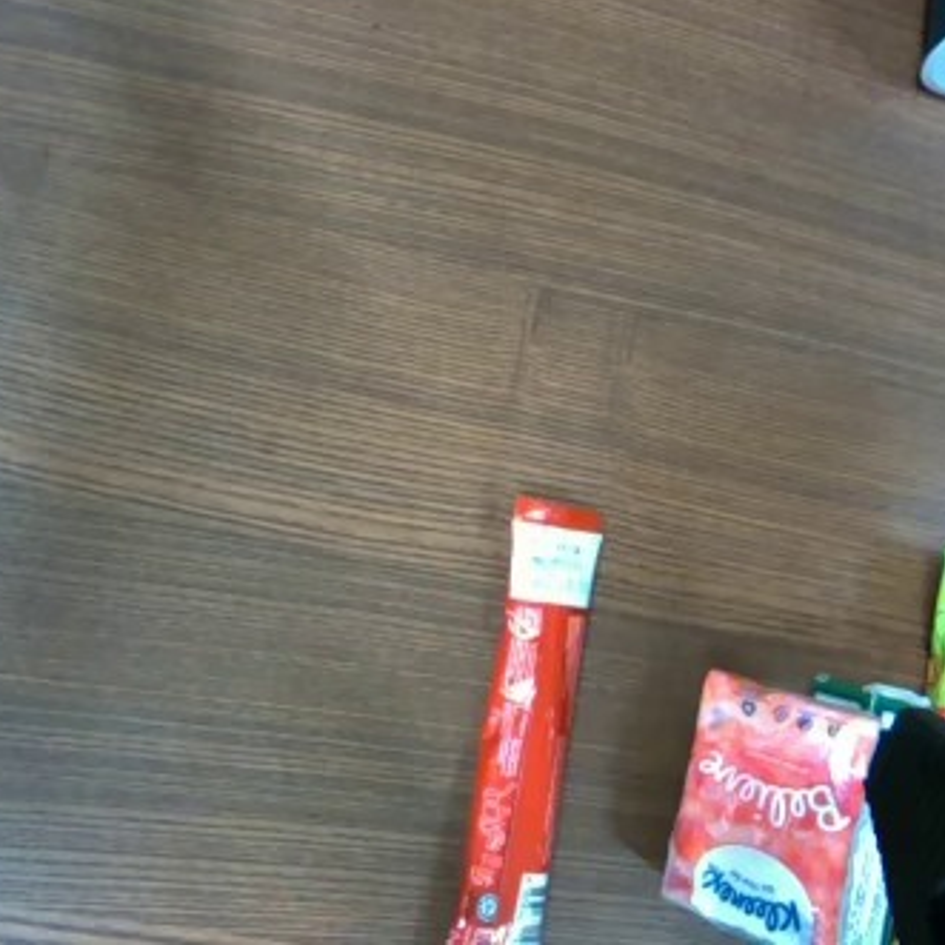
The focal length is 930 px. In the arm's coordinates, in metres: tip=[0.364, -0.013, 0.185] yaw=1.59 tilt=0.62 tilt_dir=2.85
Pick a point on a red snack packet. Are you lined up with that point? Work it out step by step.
Red snack packet: at (558, 532)
Spot straight below the gripper: (276, 621)
Offset right in the image ≈ 0.090 m
Offset up in the image ≈ 0.028 m
Image right, in the arm's axes = (cos(yaw), sin(yaw)) = (cos(1.59), sin(1.59)) = (-0.019, 1.000)
Image up, in the arm's axes = (-sin(yaw), cos(yaw)) = (-1.000, -0.019)
Move = offset right * image right + offset up * image up = 0.090 * (-0.019, 1.000) + 0.028 * (-1.000, -0.019) = (-0.030, 0.089) m
Goal = tip + move = (0.364, -0.013) + (-0.030, 0.089) = (0.334, 0.076) m
Distance to move = sqrt((-0.030)^2 + 0.089^2) = 0.094 m
Lined up (within 0.02 m)? 0.094 >= 0.02, so no
